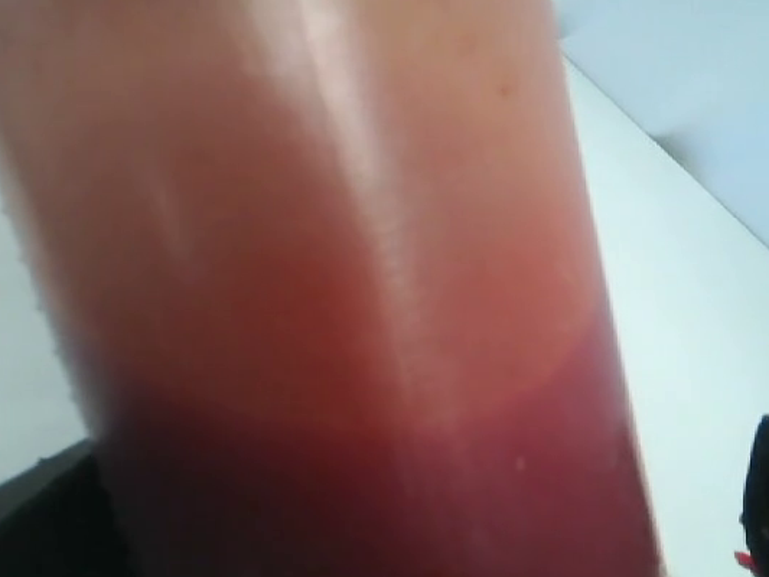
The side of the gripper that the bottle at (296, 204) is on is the left.
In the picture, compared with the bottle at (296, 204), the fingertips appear lower.
